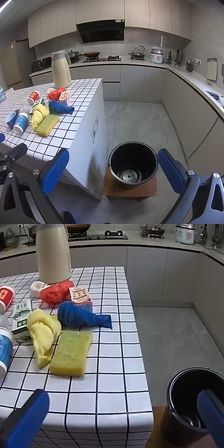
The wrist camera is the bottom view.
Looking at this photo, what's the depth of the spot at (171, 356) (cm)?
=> About 146.3 cm.
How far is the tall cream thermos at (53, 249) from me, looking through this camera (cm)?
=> About 53.4 cm.
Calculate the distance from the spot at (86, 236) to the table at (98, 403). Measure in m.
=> 1.927 m or so.
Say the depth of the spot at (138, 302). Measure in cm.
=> Depth: 203.9 cm.
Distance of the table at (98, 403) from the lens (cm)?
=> Looks like 25.0 cm.
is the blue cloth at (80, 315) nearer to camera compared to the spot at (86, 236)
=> yes
